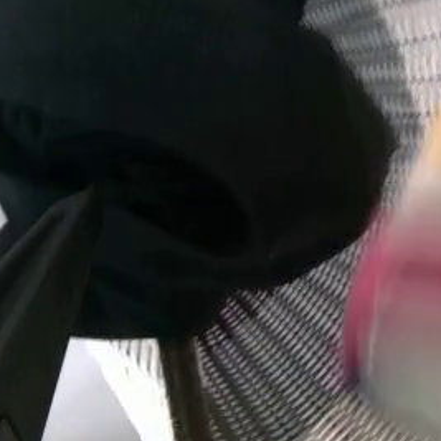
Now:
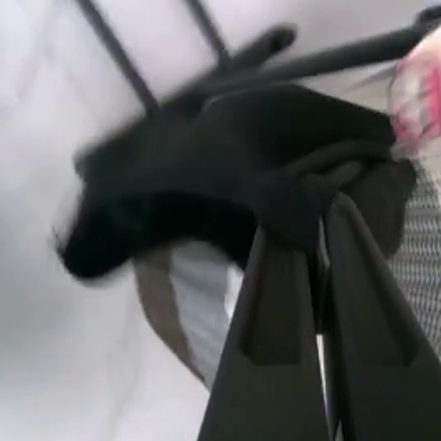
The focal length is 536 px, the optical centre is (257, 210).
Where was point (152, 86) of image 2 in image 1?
out of view
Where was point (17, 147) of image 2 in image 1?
out of view
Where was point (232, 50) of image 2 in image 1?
out of view
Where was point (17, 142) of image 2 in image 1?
out of view
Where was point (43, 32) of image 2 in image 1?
out of view
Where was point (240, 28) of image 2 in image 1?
out of view
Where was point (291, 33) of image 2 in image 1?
out of view
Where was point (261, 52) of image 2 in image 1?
out of view
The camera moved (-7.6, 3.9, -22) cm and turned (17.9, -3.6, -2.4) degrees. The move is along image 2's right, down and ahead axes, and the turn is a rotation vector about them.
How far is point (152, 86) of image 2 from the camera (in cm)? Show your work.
Same point in image 1: out of view, so can't triangulate
Depth by eye ≈ 75.0 cm
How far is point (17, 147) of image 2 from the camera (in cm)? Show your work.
Same point in image 1: out of view, so can't triangulate
Depth by eye ≈ 66.6 cm
